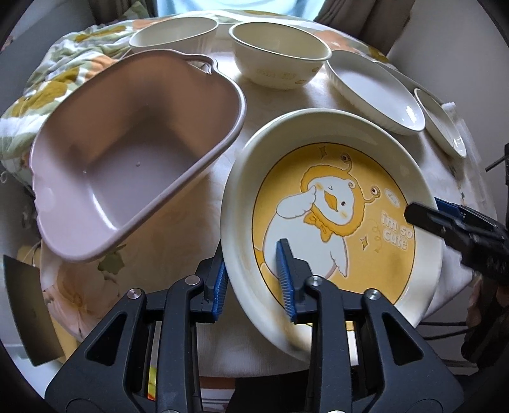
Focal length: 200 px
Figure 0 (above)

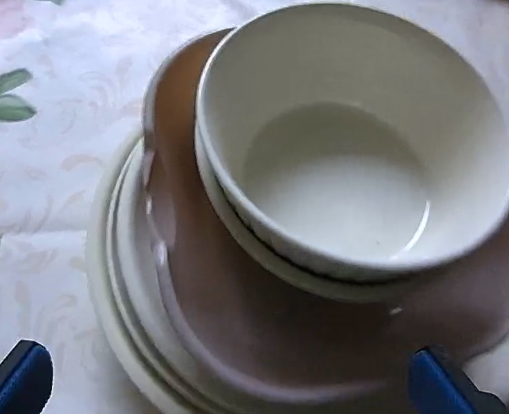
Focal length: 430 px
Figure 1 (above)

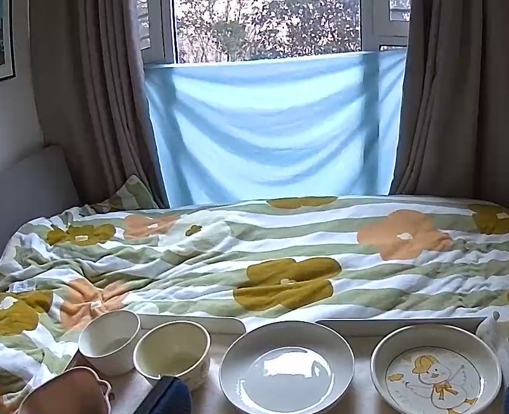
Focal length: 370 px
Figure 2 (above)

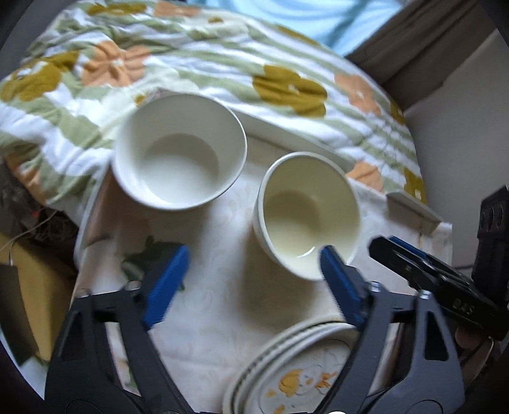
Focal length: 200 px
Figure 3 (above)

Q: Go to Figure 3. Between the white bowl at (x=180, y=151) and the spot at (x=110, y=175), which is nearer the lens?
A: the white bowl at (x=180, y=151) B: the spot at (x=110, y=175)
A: B
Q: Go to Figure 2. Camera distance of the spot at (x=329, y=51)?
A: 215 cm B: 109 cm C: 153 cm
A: C
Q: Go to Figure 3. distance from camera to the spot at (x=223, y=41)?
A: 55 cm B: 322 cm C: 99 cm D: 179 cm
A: A
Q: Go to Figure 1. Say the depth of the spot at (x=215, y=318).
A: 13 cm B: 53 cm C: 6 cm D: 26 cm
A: A
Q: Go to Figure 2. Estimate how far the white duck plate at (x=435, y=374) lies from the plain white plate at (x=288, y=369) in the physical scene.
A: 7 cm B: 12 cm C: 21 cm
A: C
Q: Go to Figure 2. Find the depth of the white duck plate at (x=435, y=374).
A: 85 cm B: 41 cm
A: B
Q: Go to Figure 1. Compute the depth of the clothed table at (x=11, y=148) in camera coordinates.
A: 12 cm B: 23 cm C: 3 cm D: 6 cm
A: B
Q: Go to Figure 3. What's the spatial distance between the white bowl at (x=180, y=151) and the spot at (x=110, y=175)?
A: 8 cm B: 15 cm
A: A
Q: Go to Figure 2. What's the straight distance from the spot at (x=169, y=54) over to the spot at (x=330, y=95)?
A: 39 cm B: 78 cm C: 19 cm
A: B
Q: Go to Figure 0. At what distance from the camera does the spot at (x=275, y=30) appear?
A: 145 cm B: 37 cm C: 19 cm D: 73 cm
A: C
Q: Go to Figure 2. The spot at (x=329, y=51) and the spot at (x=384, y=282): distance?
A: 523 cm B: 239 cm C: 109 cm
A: C
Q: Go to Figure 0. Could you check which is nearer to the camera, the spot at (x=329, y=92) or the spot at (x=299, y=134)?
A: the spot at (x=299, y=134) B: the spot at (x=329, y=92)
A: A
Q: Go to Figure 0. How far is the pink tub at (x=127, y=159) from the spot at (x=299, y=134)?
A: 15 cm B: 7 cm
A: A
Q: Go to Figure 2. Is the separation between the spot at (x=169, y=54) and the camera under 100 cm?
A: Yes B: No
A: B
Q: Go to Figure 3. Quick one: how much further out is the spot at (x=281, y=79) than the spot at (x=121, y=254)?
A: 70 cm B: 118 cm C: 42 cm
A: C
